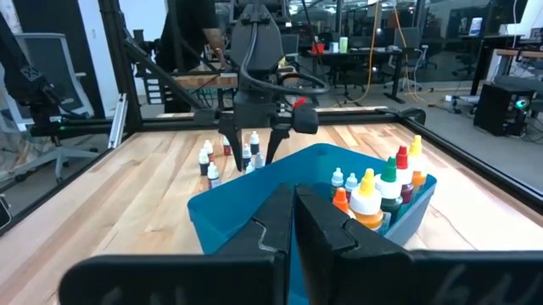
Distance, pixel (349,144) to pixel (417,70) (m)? 4.172m
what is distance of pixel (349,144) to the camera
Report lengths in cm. 63.2cm
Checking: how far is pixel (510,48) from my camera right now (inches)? 128.7in
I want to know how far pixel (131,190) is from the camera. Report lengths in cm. 46.9cm
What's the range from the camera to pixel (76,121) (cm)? 80.4cm
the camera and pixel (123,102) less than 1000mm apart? yes
